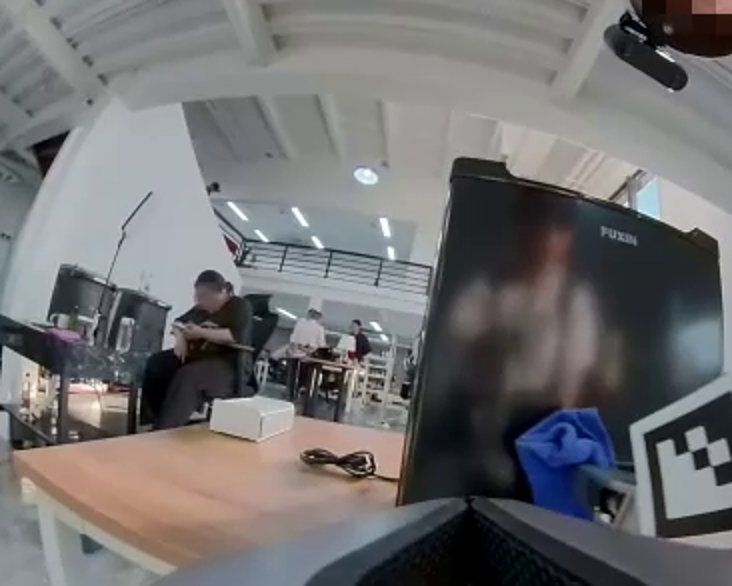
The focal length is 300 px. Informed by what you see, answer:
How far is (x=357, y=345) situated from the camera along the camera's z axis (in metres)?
4.330

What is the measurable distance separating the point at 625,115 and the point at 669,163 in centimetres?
47.8

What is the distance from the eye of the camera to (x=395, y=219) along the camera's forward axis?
612.0 centimetres

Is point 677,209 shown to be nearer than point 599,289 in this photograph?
No

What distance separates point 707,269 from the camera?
246mm

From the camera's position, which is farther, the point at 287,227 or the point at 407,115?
the point at 287,227

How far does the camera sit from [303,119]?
5.508 metres

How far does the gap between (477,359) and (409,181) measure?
20.933ft

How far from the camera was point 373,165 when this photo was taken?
6.353 m

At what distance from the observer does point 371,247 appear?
20.608 feet

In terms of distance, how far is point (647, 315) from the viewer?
0.807 ft

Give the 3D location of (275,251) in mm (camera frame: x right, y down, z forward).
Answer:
(-1914, -892, 6698)

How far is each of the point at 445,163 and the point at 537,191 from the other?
20.201ft

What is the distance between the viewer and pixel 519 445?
8.17 inches

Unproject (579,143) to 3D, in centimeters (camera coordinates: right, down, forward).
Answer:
(130.4, -107.5, 161.9)

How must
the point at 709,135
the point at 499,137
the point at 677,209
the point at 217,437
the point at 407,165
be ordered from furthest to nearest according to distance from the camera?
the point at 407,165 > the point at 499,137 > the point at 677,209 > the point at 709,135 > the point at 217,437

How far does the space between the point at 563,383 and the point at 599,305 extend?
0.099m

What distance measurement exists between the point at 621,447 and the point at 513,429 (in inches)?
5.17

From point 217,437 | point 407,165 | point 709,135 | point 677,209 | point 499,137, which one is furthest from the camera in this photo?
point 407,165

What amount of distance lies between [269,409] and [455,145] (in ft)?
18.566

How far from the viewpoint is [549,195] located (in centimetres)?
30.9

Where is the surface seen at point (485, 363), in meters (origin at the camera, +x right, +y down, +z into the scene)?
(0.114, 0.067, 0.273)

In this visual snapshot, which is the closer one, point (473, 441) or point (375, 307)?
point (473, 441)
